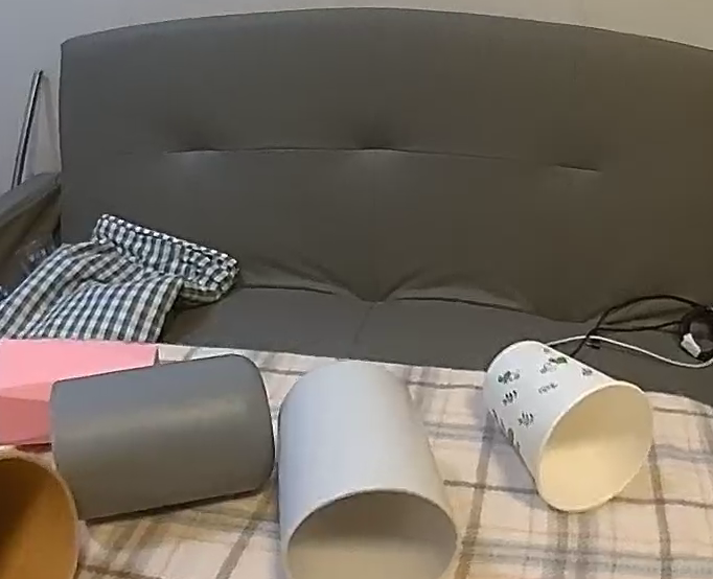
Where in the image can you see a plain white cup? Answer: (362,476)
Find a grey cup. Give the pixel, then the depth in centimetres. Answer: (163,434), 28 centimetres
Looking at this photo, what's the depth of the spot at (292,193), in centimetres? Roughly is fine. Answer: Around 100 centimetres
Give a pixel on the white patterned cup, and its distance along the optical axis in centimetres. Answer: (566,418), 28 centimetres
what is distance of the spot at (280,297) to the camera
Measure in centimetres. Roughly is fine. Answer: Around 99 centimetres
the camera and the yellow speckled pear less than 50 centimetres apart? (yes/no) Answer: No yellow speckled pear in this image
